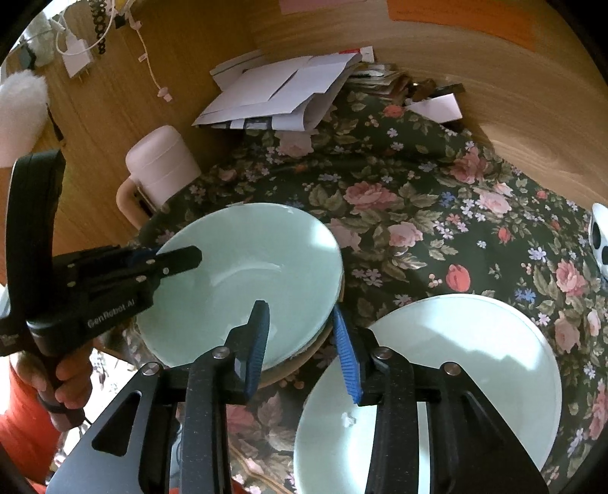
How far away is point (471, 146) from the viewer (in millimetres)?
206

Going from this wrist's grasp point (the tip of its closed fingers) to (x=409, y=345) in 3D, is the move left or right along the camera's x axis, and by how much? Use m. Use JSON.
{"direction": "right", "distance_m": 0.074}

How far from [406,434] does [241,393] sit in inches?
1.93

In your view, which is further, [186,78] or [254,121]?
[186,78]

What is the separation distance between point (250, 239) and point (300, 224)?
0.145 ft

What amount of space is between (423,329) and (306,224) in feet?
0.37

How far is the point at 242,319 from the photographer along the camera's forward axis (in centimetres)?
16.6

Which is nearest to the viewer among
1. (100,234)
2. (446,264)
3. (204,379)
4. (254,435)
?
(204,379)

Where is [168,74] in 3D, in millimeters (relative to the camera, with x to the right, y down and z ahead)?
(-188, -259, 230)

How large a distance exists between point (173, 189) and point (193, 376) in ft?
0.84

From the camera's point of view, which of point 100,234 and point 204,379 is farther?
point 100,234

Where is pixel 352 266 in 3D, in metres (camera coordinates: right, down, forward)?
(0.050, 0.013, 0.209)

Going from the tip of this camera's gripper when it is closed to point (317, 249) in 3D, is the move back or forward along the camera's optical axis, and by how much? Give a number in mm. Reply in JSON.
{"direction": "forward", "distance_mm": 34}

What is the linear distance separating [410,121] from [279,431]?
12.50 inches

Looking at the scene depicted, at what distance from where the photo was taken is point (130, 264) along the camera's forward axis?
14.8 centimetres

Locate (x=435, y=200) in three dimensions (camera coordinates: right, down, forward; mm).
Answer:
(155, -57, 226)

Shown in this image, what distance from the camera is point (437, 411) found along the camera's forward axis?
0.160ft

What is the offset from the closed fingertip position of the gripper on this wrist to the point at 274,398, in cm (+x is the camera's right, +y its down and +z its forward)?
(-1.8, 7.2, 2.1)

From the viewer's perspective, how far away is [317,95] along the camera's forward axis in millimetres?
192

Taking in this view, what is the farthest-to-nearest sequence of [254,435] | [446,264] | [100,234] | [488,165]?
[100,234], [488,165], [446,264], [254,435]

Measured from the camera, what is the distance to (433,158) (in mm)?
238

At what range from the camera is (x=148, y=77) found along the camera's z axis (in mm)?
209

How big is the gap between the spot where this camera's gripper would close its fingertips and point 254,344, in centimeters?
5.2

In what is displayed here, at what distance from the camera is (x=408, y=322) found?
13.8 cm

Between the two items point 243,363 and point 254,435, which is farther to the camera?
point 254,435

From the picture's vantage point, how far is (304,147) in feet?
0.92

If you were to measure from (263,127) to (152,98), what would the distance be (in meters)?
0.19
